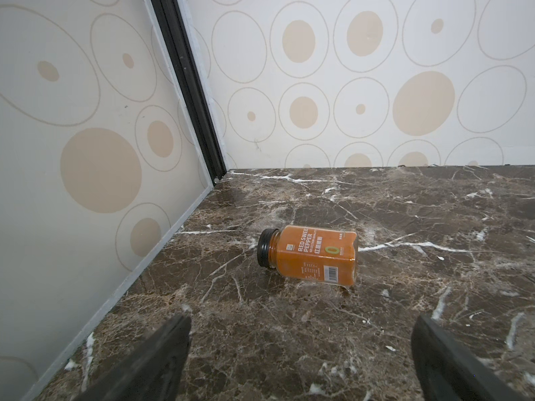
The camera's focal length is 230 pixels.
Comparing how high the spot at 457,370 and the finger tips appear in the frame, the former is lower.
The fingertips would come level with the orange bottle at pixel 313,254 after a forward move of 0.12 meters.
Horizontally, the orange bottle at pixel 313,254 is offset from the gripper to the right.
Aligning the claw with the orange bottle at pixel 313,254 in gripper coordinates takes 0.02 meters right and 0.06 meters down.
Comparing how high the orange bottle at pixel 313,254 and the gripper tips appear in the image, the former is higher.
